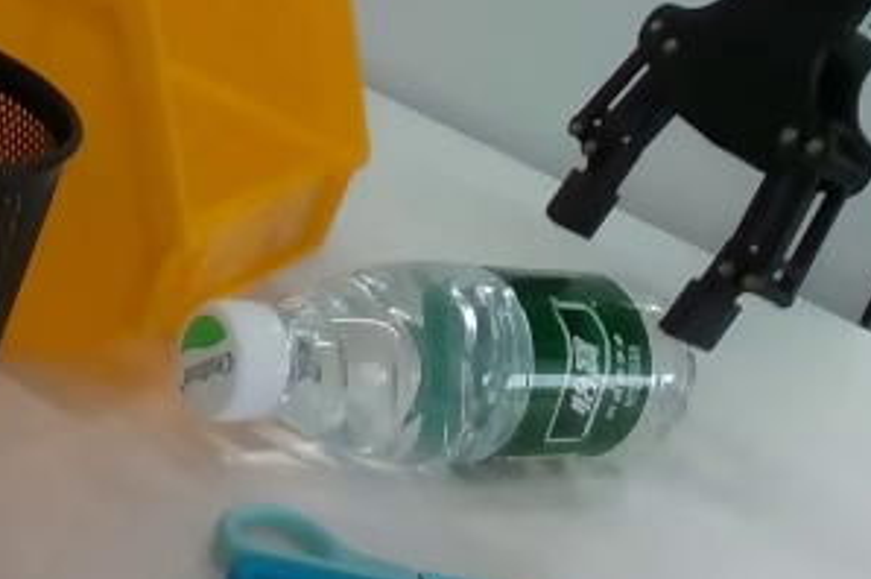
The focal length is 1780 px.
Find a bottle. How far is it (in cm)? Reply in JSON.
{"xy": [419, 361], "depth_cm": 50.9}
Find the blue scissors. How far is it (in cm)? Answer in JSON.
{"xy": [317, 571], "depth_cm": 44.3}
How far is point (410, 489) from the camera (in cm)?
52.1
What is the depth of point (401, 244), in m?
0.71
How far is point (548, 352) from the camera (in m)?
0.53
